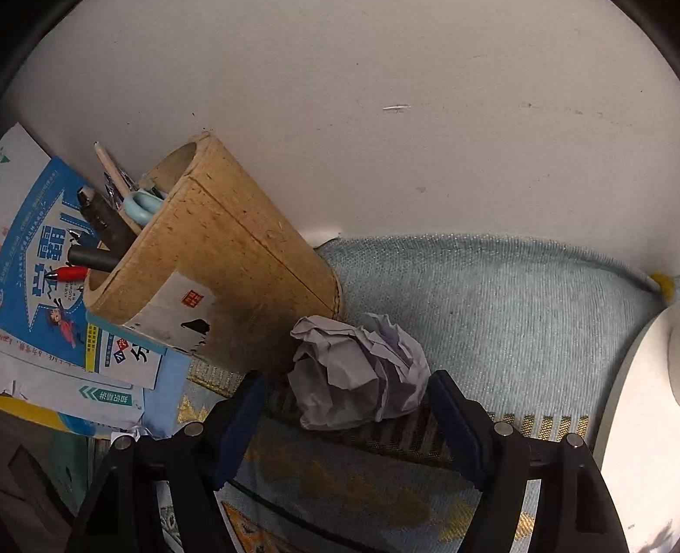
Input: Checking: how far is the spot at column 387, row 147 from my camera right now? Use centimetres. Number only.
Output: 9.9
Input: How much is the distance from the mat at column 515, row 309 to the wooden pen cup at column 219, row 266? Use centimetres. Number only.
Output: 12.7
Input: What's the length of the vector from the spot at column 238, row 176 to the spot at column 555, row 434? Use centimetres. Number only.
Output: 15.6
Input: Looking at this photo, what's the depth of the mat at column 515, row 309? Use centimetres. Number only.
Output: 11.0
